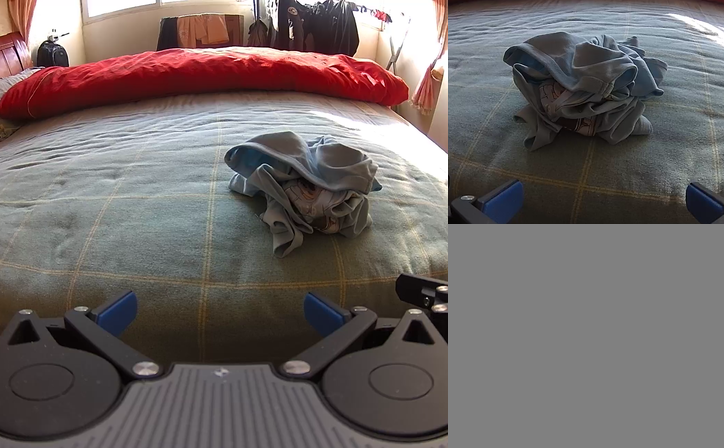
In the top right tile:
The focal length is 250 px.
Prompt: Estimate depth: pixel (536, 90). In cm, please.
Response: approximately 29.7 cm

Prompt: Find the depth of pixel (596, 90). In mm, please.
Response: approximately 243 mm

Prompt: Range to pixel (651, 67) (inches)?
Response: approximately 14.5 in

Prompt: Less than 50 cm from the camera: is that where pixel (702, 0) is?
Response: no

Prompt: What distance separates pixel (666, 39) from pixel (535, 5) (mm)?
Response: approximately 491 mm

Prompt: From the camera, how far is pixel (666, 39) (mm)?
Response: approximately 519 mm

